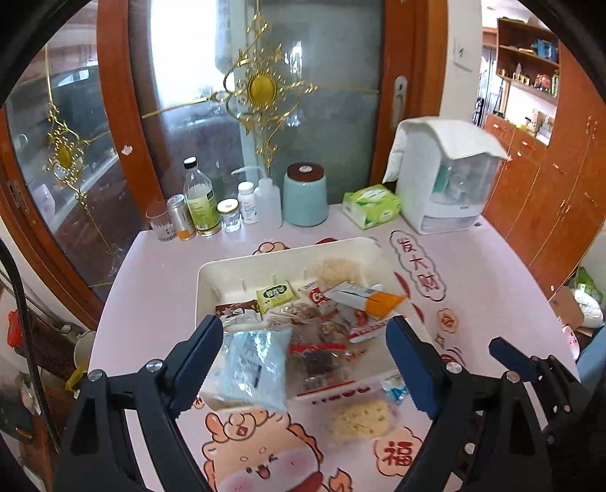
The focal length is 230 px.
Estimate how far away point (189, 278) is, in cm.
46.9
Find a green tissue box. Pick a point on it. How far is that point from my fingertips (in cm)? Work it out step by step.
Where the fingertips would meet: at (301, 317), depth ≈ 13.1 cm
Green tissue box: at (373, 205), depth ≈ 54.1 cm
Ahead = object depth - fingertip depth = 54.1 - 13.1 = 41.0 cm
Right of the fingertips ≈ 17.6 cm
Down from the fingertips ≈ -15.9 cm
Straight-line distance = √(ahead² + right² + down²) = √(41.0² + 17.6² + (-15.9)²) = 47.4 cm
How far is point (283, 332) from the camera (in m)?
0.32
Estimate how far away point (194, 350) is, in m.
0.08
